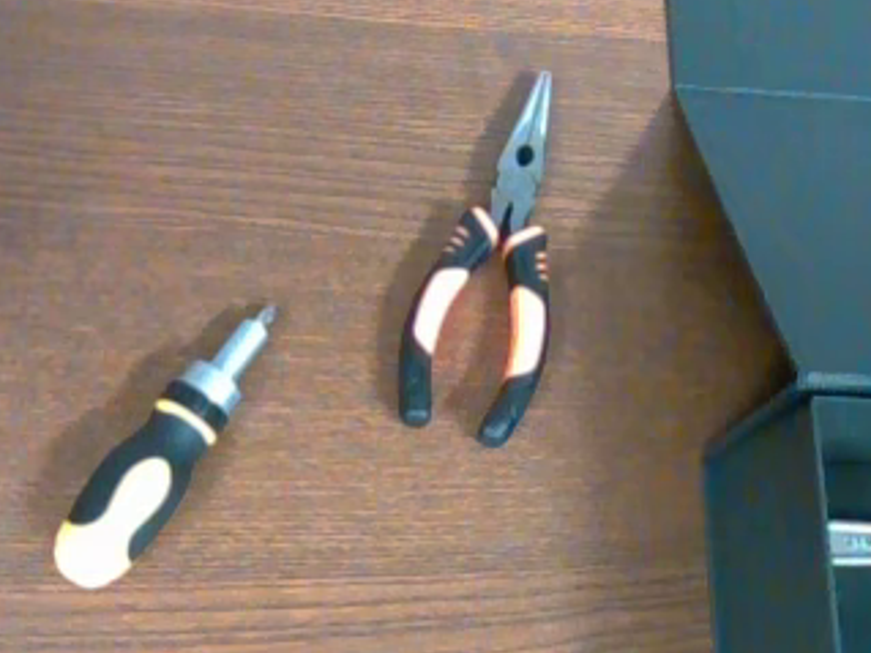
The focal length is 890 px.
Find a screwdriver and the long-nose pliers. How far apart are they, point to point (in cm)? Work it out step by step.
Screwdriver: at (132, 490), depth ≈ 29.1 cm
Long-nose pliers: at (492, 228), depth ≈ 34.7 cm
Gap in the image plane ≈ 15.6 cm
Depth gap = 34.7 − 29.1 = 5.6 cm
Distance = √(gap in the image plane² + depth gap²) = √(15.6² + 5.6²) = 16.6 cm
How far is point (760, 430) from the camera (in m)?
0.306
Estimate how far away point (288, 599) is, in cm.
31.8
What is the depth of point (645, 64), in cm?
39.3
